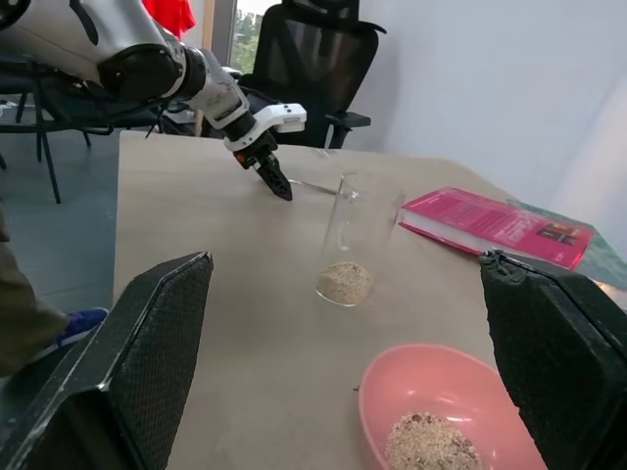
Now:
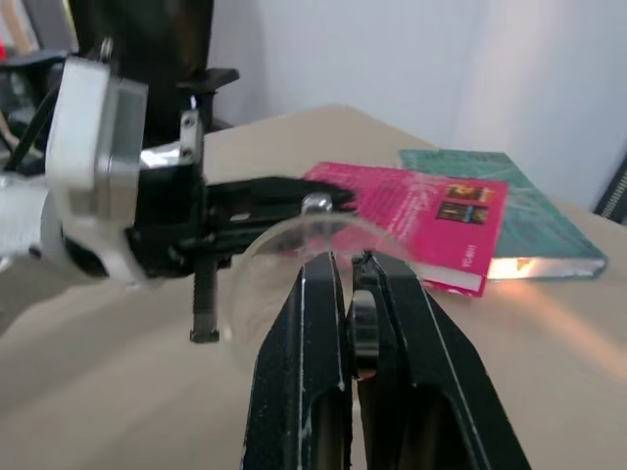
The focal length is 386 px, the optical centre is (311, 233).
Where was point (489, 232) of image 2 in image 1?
[576, 250]
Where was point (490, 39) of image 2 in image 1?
[597, 142]
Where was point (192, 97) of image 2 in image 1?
[331, 126]
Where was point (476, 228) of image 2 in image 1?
[567, 246]
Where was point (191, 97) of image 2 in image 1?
[330, 125]
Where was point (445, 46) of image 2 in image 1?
[556, 140]
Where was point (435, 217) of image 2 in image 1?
[536, 234]
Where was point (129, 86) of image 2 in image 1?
moved
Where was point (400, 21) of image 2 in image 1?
[522, 112]
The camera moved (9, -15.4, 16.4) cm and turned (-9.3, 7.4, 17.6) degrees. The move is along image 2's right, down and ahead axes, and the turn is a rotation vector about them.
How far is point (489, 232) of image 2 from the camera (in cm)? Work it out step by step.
Same point in image 1: (576, 250)
Lens distortion: small
Corrected for the turn = (576, 250) rotated by (9.3, -7.4, -17.6) degrees = (498, 119)
Parallax in y = 119 - 232 = -113 px
Pixels from centre = 119 - 233 = -114 px
Depth = (focal length * move down - pixels from centre * move ahead) / parallax = (386 * (-15.4) - (-114) * 16.4) / (-113) = (-5944.4 - (-1869.6)) / (-113) = -4074.8 / (-113) = 36.1 cm
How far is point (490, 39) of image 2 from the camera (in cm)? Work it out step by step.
Same point in image 1: (597, 142)
Lens distortion: small
Corrected for the turn = (597, 142) rotated by (9.3, -7.4, -17.6) degrees = (494, 8)
Parallax in y = 8 - 39 = -31 px
Pixels from centre = 8 - 233 = -225 px
Depth = (focal length * move down - pixels from centre * move ahead) / parallax = (386 * (-15.4) - (-225) * 16.4) / (-31) = (-5944.4 - (-3690)) / (-31) = -2254.4 / (-31) = 72.7 cm
